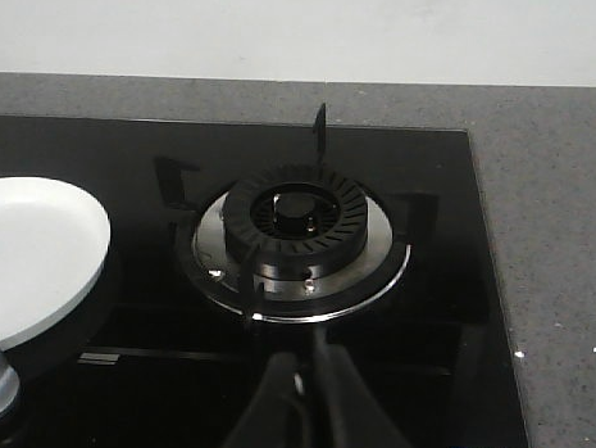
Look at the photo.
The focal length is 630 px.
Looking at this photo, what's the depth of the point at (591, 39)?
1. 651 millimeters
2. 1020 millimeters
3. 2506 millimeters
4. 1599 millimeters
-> 1.
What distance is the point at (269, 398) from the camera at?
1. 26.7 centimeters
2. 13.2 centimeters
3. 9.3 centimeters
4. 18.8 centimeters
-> 3.
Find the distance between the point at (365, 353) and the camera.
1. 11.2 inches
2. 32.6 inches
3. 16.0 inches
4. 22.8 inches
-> 3.
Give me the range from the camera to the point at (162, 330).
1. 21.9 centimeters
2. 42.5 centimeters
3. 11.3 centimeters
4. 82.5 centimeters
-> 2.
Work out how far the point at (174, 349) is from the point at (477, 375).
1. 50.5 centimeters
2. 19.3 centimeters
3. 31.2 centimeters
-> 2.
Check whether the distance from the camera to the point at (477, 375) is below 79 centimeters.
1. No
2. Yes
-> 2.
